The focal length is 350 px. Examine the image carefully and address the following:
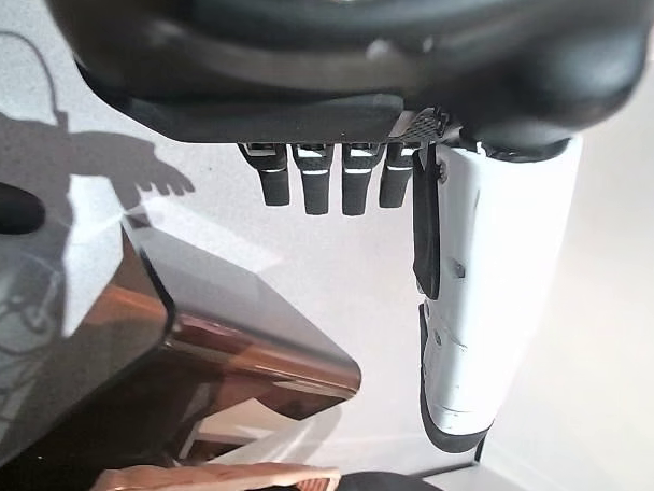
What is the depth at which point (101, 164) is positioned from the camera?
0.551 metres

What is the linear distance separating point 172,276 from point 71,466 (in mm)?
257

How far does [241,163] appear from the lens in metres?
0.705

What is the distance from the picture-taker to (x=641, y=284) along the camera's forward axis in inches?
51.63

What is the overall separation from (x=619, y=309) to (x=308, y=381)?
1547mm

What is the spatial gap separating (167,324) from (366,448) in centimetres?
107.3

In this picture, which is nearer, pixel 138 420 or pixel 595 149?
pixel 138 420

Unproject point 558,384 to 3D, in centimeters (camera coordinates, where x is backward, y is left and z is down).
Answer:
(-151.4, -102.8, 61.8)

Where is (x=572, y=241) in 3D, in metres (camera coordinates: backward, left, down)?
(-1.541, -1.123, -0.017)

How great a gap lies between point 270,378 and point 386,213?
2.437 ft

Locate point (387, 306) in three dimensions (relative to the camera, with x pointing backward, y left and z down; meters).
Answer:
(-1.111, -0.196, 0.195)

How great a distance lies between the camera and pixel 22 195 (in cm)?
48.7

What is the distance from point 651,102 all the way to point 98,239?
200.4 cm

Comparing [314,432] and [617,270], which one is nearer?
[314,432]

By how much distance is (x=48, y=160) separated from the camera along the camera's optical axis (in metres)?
0.510

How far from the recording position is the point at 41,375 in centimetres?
54.2

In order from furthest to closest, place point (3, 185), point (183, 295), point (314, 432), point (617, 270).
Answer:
point (617, 270) > point (314, 432) > point (3, 185) > point (183, 295)

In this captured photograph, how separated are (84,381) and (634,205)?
1872 mm

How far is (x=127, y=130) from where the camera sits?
0.567m

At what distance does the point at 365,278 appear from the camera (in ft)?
3.330

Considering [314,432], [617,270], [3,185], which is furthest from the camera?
[617,270]

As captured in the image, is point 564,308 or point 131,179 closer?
point 131,179

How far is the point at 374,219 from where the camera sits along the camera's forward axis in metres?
1.002
